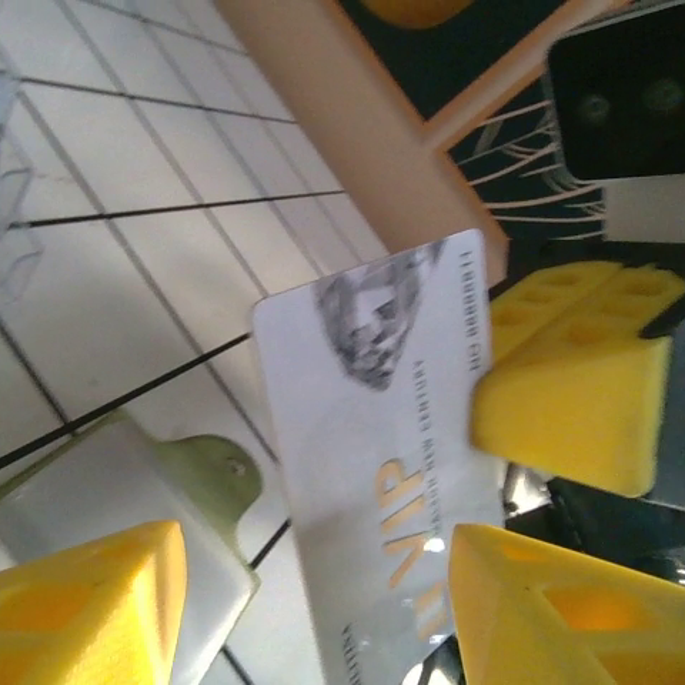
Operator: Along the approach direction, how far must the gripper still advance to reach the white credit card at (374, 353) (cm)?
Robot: 1.6
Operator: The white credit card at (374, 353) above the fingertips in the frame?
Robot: yes
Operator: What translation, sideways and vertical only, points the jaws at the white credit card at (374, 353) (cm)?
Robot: right: 1.0, then up: 2.9
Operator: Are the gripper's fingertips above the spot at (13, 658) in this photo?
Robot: yes
